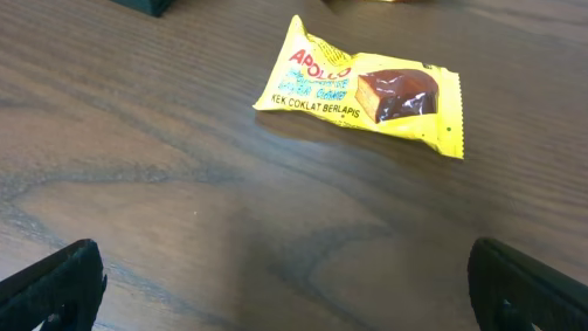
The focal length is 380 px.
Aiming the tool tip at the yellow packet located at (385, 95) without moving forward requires 0.054 metres right and 0.006 metres up.
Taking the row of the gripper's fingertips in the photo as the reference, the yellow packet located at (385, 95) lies above it.
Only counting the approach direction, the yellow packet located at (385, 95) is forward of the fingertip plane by 0.113 metres.
